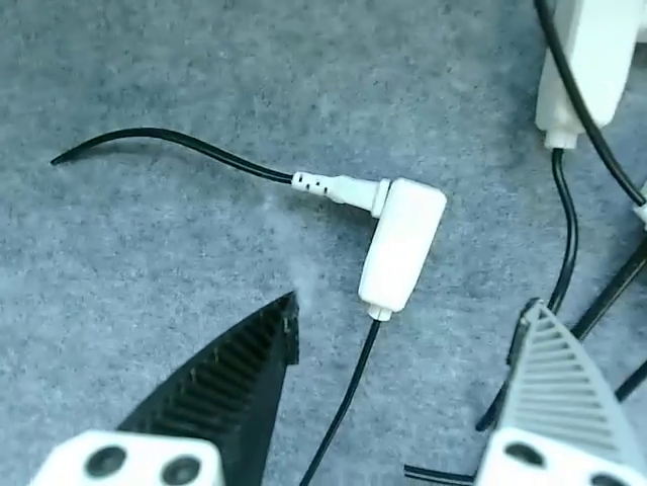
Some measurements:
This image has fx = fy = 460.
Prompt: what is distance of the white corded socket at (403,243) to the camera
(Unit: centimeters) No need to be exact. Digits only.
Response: 16

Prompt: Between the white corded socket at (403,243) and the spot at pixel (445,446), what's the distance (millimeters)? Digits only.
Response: 99

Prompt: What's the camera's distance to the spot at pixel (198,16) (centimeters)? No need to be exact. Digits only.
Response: 19

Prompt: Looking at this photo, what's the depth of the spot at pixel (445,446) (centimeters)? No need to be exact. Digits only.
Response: 20

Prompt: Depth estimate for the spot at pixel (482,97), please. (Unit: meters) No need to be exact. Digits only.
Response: 0.18

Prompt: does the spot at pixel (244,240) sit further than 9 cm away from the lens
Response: Yes

